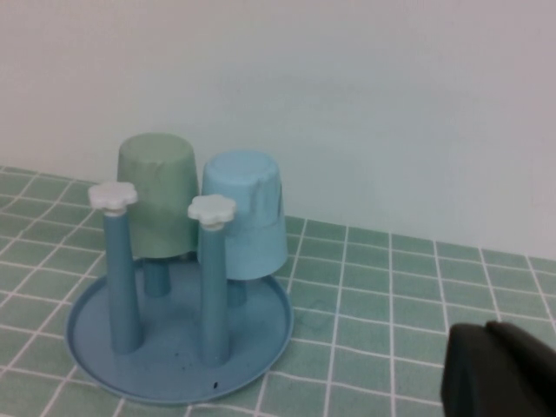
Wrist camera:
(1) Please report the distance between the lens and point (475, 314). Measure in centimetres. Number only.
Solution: 40.2
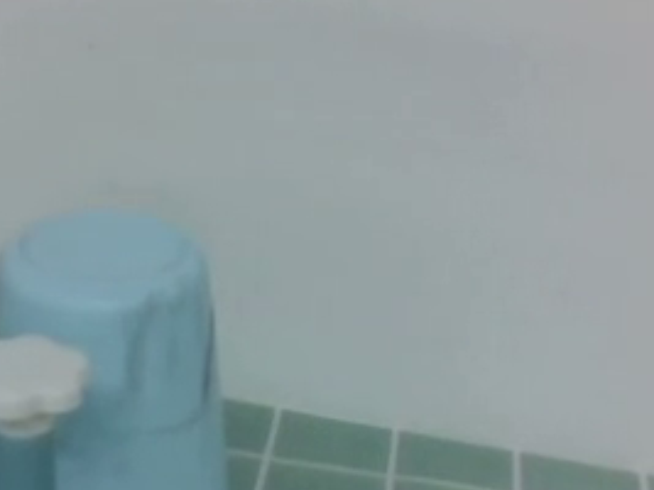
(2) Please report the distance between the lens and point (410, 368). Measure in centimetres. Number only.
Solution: 48.9
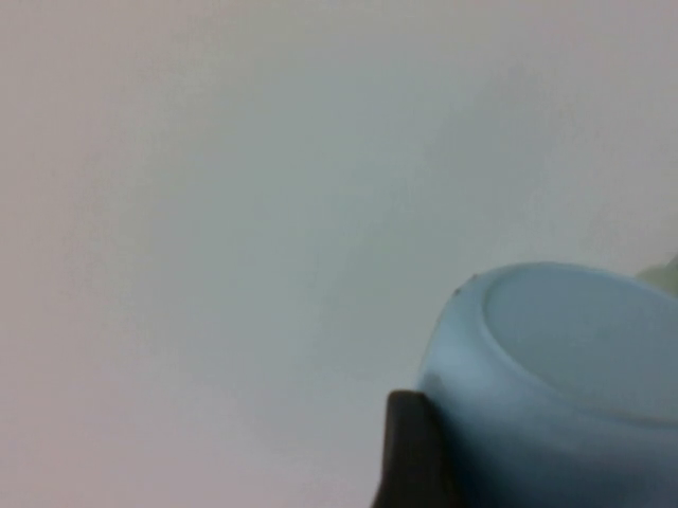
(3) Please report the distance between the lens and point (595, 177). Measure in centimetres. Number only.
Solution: 32.6
